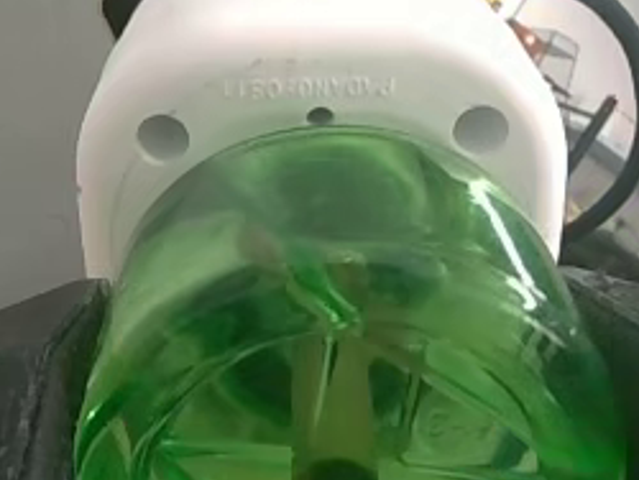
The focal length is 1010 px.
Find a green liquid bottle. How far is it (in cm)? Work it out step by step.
Pixel: (351, 445)
Opposite edges: (85, 403), (612, 403)
Size in the image = 612 - 85 = 527 px
Actual size ≈ 4.1 cm
Distance from the camera = focal length · actual size / size in the image = 1010 · 4.1 / 527 = 7.9 cm
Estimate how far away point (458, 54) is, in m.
0.101
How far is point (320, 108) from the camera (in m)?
0.105
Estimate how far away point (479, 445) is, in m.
0.078
